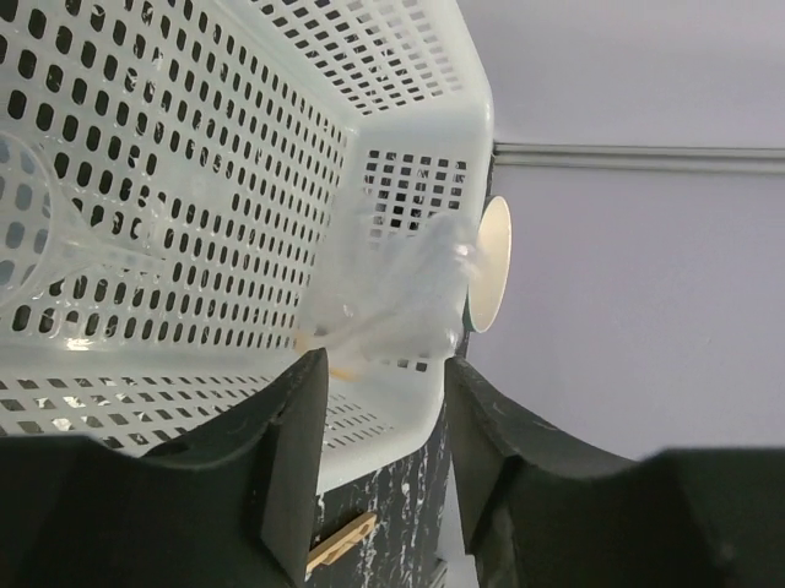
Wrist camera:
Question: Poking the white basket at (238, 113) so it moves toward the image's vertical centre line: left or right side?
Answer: left

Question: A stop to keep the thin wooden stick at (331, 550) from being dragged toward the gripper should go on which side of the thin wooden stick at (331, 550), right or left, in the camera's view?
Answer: right

